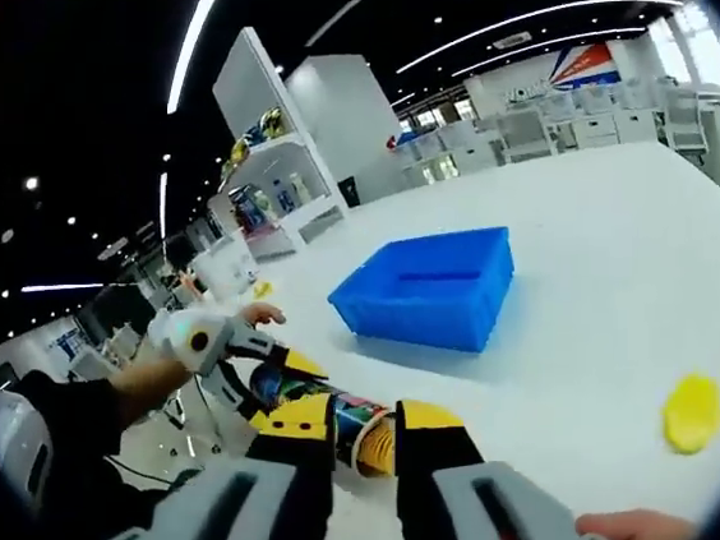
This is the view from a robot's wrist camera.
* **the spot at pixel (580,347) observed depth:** 19 centimetres.
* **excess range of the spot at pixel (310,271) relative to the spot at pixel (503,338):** 57 centimetres.
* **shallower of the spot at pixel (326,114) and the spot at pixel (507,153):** The spot at pixel (507,153).
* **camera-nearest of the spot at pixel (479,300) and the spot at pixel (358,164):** The spot at pixel (479,300).
